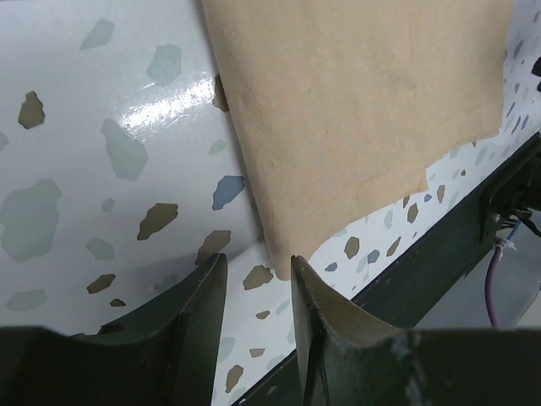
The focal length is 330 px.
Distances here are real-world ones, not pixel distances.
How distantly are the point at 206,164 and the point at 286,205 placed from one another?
48 millimetres

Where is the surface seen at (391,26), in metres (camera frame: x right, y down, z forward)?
(0.060, -0.093, 0.170)

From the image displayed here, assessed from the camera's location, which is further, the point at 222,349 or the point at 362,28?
the point at 222,349

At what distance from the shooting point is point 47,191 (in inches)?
4.04

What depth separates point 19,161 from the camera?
0.313 ft

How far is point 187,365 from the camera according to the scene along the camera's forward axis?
7.8 centimetres

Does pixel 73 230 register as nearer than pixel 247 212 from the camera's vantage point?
Yes

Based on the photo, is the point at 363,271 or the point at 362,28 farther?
the point at 363,271

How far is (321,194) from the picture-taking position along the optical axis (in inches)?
7.15

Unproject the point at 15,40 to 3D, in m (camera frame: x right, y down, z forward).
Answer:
(-0.068, -0.043, 0.086)

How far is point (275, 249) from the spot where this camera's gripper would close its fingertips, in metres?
0.020

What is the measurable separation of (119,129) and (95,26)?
1.20 inches

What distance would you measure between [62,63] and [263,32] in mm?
71

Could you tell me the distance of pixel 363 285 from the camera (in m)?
0.253

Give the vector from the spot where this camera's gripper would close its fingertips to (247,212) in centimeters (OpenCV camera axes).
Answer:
(-0.5, -2.1, 0.8)

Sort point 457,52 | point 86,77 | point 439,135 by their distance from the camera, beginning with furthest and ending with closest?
point 439,135, point 457,52, point 86,77

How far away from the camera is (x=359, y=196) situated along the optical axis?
0.203m

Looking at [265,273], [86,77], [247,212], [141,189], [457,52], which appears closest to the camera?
[86,77]

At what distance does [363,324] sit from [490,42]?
0.258 meters

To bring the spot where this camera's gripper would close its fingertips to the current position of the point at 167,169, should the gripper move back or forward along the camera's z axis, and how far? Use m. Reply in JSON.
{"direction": "back", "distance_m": 0.024}

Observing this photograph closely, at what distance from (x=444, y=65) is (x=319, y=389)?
0.218 meters

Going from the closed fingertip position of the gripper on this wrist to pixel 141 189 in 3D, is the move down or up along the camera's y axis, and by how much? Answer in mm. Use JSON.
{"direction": "up", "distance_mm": 30}

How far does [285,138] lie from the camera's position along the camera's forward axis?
15.3 cm

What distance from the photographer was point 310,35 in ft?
0.464

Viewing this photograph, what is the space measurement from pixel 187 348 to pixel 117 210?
6.3 centimetres

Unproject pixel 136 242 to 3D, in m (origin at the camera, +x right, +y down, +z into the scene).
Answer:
(-0.054, 0.014, 0.127)

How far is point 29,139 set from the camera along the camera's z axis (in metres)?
0.095
